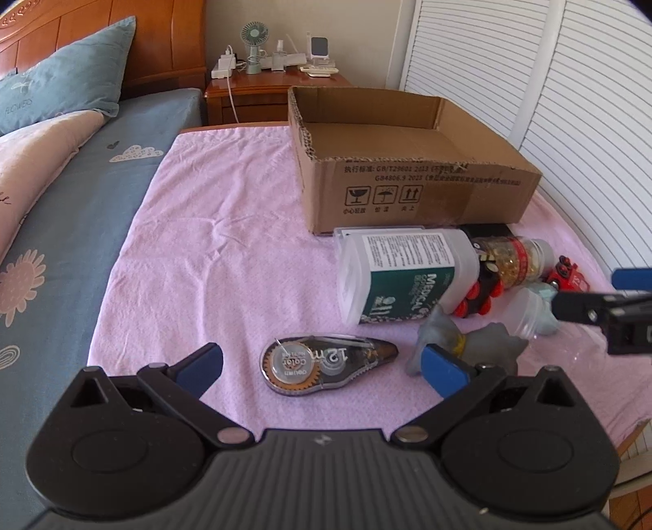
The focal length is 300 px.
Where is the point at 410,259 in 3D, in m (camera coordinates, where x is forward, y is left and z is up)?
(0.170, -0.052, 0.008)

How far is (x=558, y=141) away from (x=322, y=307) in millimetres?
654

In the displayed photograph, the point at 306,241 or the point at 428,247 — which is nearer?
the point at 428,247

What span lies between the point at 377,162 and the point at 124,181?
0.48m

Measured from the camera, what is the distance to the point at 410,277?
0.17m

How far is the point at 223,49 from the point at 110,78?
1.626 feet

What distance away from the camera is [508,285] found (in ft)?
0.73

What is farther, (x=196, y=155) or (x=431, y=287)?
(x=196, y=155)

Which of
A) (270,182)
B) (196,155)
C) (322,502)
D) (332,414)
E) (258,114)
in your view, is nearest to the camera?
(322,502)

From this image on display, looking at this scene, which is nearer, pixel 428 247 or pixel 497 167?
pixel 428 247

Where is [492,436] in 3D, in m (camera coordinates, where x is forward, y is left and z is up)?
(0.053, -0.038, -0.036)

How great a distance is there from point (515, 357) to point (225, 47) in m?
1.31

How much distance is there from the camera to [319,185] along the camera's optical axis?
0.737ft

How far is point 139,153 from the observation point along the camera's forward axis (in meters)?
0.53

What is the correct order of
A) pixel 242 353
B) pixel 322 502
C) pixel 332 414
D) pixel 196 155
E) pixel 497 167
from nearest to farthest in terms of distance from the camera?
pixel 322 502
pixel 332 414
pixel 242 353
pixel 497 167
pixel 196 155

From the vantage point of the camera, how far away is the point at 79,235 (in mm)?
359

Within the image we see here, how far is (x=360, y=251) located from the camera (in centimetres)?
17.2

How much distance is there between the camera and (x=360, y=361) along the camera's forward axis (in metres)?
0.18

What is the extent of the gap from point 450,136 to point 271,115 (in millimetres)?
642

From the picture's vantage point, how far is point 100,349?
177 mm

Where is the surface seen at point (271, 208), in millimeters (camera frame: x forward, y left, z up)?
(289, 49, 63)

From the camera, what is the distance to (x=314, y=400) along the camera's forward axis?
17.3 cm

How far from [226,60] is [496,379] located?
1.13 metres
